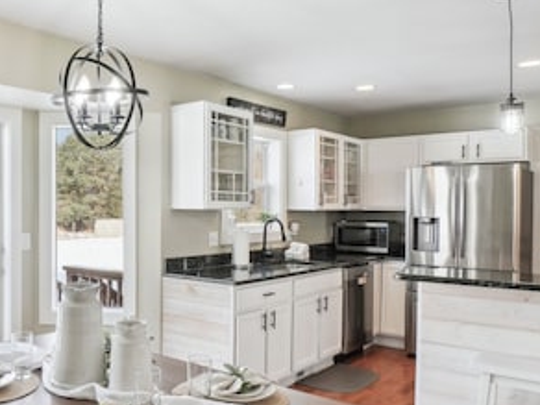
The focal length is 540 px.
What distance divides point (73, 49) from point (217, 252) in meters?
2.05

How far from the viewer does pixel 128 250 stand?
3.94 metres

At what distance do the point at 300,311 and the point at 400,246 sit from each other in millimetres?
2184

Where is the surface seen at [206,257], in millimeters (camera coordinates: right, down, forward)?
(-538, 455, 4445)

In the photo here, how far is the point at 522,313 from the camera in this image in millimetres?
2757

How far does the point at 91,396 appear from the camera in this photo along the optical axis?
165 centimetres

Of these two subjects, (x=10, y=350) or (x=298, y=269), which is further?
(x=298, y=269)

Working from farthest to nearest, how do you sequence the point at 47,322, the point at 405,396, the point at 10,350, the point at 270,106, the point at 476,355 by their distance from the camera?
the point at 270,106, the point at 405,396, the point at 47,322, the point at 476,355, the point at 10,350

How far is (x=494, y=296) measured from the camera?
2.81 m

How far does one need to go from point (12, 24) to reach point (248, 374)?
2457 millimetres

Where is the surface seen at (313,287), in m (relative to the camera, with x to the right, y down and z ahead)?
(0.32, 0.70, 4.66)

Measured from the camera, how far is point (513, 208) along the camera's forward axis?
5045 millimetres

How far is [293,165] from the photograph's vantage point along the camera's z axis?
18.2 ft

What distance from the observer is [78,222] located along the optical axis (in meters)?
3.81

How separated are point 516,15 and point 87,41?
252 centimetres

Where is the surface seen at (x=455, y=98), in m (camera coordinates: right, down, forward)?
(1.72, -1.00, 5.89)

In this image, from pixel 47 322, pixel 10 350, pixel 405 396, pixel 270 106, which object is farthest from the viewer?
pixel 270 106

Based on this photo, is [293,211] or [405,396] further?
[293,211]

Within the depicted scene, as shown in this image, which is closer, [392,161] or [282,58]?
[282,58]

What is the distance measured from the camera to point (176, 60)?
397 cm

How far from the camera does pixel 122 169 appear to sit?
4.02 m

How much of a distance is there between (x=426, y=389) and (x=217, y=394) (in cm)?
155

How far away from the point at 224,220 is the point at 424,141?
2.41 m
